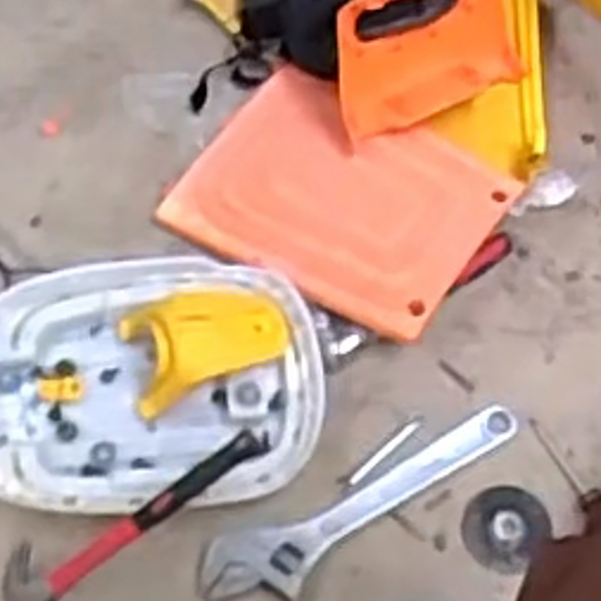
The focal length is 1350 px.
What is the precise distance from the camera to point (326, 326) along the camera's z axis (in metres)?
1.40

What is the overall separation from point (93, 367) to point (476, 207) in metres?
0.44

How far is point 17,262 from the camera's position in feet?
4.80

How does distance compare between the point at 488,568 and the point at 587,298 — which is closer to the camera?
the point at 488,568

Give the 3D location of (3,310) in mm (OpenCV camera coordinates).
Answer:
(-301, 9, 1383)

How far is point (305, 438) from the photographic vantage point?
1361 mm

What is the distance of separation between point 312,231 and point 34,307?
0.30 m

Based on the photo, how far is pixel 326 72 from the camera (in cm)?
151.4

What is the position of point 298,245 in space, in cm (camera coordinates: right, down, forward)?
(-0.2, -5.8, 142.3)

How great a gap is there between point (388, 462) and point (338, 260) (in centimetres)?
21.5

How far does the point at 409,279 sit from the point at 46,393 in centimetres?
38.6

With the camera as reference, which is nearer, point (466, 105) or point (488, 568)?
point (488, 568)

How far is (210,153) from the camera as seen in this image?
1.46m

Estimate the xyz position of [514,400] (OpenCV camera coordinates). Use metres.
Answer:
(0.220, 0.102, 1.394)

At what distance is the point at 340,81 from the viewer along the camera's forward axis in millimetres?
1455

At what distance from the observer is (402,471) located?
4.436ft

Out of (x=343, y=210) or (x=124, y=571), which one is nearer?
(x=124, y=571)

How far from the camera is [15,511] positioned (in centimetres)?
133.0

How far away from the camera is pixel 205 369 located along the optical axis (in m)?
1.34

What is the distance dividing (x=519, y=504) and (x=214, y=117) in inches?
21.95

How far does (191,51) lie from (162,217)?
224 millimetres
